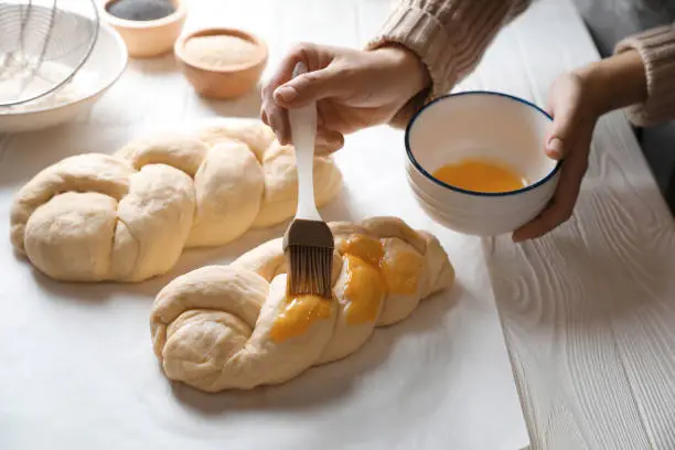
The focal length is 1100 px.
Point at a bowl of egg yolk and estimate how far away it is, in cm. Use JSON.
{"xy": [480, 161], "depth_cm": 87.2}
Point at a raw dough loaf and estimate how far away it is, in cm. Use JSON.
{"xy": [157, 201], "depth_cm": 81.4}
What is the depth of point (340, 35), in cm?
108.1
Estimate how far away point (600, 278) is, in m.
0.846
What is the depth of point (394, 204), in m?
0.895
